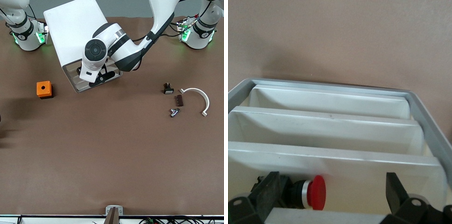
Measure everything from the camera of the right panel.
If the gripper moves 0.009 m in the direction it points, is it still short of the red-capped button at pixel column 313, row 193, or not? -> Yes
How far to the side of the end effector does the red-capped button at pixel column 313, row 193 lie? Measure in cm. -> 2.2 to the left
